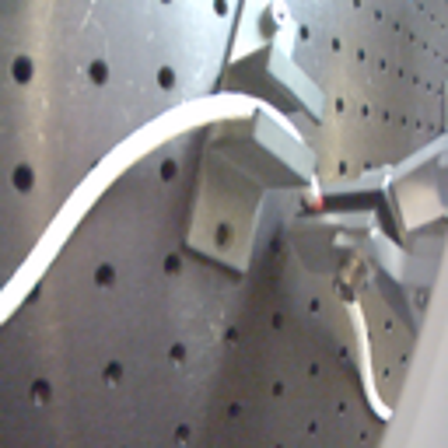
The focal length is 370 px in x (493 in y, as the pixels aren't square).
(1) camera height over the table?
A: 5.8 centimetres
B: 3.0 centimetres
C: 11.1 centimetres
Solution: C: 11.1 centimetres
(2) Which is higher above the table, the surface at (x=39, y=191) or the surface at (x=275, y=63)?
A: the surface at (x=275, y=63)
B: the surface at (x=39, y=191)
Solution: A: the surface at (x=275, y=63)
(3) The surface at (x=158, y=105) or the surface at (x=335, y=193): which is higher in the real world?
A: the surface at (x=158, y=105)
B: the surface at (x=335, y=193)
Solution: B: the surface at (x=335, y=193)
